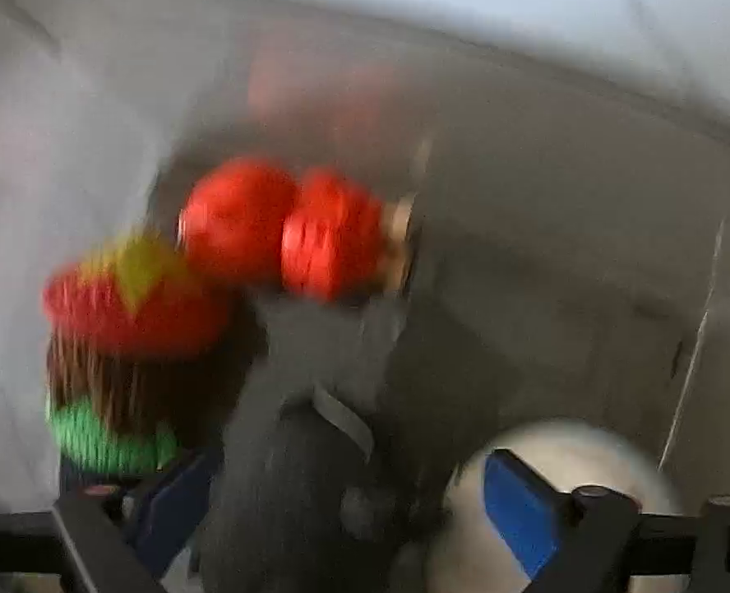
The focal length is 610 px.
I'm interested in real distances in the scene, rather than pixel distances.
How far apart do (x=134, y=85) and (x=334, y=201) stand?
0.122 meters

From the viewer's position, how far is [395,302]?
8.83 inches

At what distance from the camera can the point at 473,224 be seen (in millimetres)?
228

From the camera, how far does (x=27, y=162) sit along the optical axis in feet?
0.813

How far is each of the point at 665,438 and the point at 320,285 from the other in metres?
0.137

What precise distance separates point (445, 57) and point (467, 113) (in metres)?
0.027

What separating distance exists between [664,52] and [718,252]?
93mm

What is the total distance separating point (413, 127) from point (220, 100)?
83mm

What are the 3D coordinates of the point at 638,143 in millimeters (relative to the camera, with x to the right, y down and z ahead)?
(112, -63, 226)

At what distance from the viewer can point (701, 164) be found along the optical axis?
0.221m

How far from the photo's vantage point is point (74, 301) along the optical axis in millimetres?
187

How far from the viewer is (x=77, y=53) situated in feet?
0.838

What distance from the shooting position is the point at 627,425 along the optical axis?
20.4 centimetres

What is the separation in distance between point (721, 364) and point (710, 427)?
0.079ft

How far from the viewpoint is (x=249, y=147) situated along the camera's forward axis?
0.241 meters

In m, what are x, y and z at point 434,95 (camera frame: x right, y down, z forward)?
(0.028, -0.082, 0.237)

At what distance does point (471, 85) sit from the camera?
0.236m

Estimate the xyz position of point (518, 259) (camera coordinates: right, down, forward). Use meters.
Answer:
(0.057, -0.014, 0.223)
